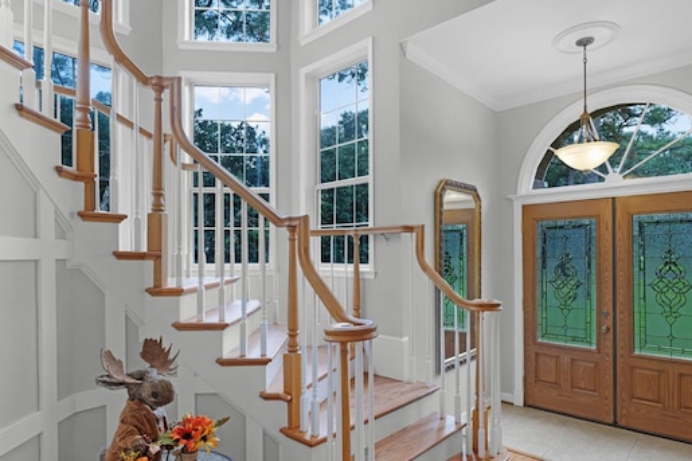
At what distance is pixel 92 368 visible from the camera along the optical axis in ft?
7.04

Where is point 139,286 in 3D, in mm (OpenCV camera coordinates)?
(-1063, 296, 2255)

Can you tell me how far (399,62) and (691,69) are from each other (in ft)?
7.79

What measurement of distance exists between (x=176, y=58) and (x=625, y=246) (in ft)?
14.6

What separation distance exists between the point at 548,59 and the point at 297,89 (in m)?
2.25

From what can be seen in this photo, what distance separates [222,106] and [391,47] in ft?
6.02

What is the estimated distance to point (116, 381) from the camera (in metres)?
1.60

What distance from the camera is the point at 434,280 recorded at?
282 cm

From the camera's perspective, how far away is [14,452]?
5.82 feet

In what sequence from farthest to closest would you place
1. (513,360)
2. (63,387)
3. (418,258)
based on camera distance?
1. (513,360)
2. (418,258)
3. (63,387)

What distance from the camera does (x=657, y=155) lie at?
137 inches

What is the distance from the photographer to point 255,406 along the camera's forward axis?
2.20 m

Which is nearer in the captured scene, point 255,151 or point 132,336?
point 132,336

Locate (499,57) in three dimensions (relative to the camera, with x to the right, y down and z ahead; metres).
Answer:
(1.28, -1.44, 3.52)

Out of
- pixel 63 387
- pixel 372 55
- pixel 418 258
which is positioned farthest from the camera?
pixel 372 55

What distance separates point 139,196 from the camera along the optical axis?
7.56ft

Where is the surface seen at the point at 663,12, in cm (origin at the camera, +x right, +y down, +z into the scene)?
(215, -147, 280)

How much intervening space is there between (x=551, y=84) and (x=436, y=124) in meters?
1.36

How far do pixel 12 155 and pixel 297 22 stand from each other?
2.99 meters

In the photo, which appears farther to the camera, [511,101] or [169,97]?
[511,101]

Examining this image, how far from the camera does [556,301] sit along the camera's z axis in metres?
3.98

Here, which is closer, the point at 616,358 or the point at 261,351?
the point at 261,351

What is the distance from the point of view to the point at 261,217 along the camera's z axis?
7.28 feet
